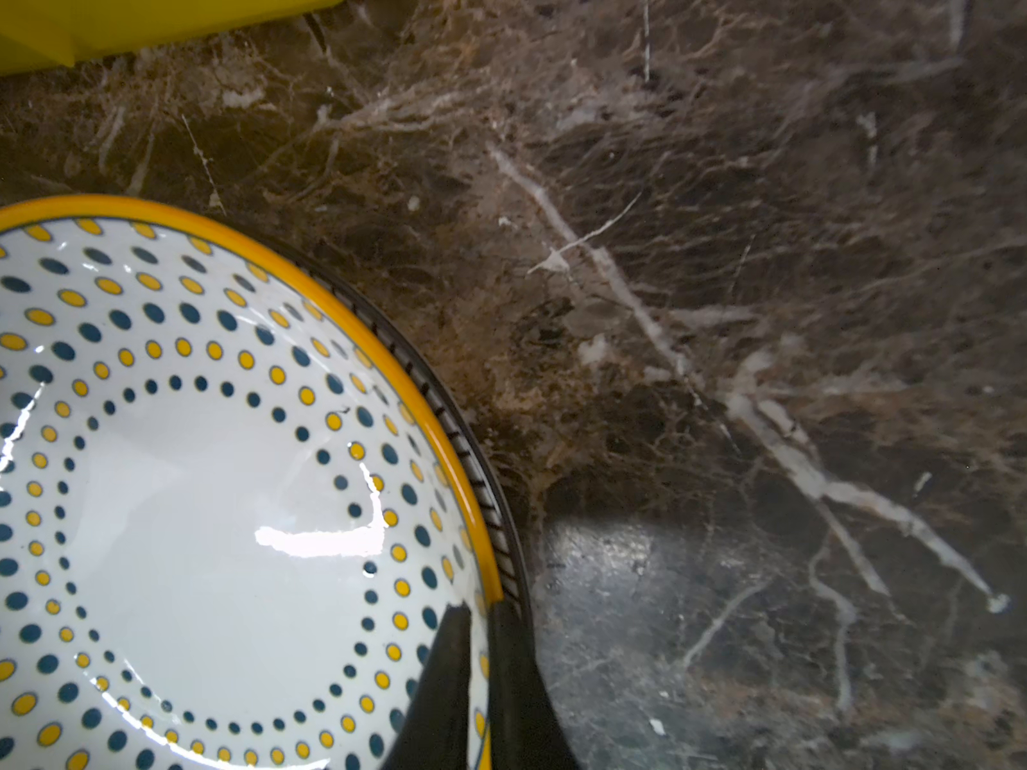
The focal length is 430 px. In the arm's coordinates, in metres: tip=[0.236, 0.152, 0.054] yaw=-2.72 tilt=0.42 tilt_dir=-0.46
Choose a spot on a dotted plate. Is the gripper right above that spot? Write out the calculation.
Dotted plate: at (178, 541)
Spot straight below the gripper: (515, 528)
Offset right in the image ≈ -0.113 m
Offset up in the image ≈ -0.008 m
Image right, in the arm's axes = (cos(yaw), sin(yaw)) = (cos(-2.72), sin(-2.72)) = (-0.912, -0.409)
Image up, in the arm's axes = (-sin(yaw), cos(yaw)) = (0.409, -0.912)
Move = offset right · image right + offset up · image up = -0.113 · (-0.912, -0.409) + (-0.008) · (0.409, -0.912) = (0.100, 0.054) m
Target = tip + move = (0.236, 0.152) + (0.100, 0.054) = (0.336, 0.206) m
Length of the move = √(0.100² + 0.054²) = 0.114 m
Lined up (within 0.02 m)? 0.114 ≥ 0.02, so no
